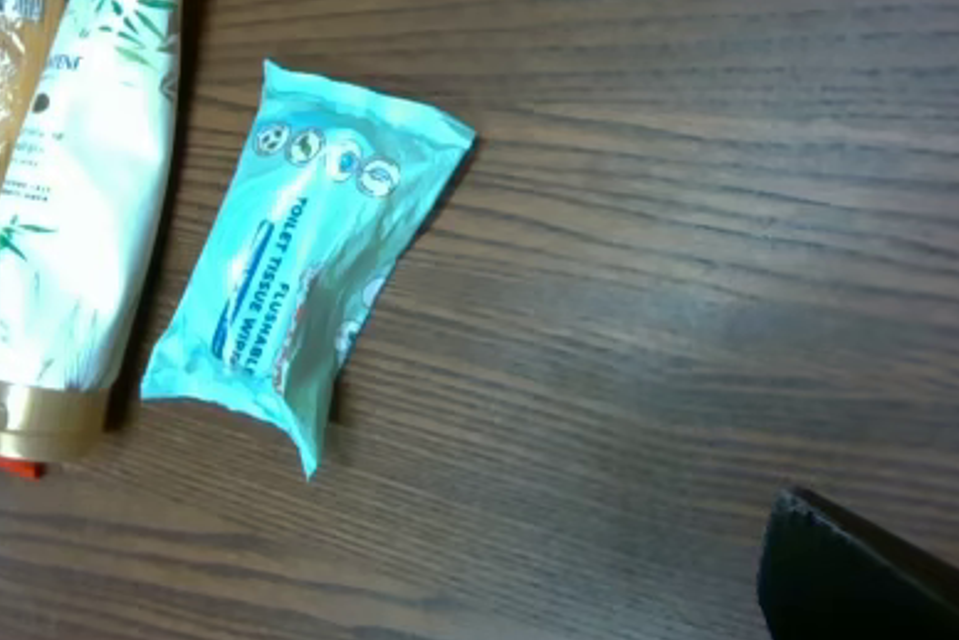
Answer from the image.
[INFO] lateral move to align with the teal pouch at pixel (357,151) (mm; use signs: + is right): -5
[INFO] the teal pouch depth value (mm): 261
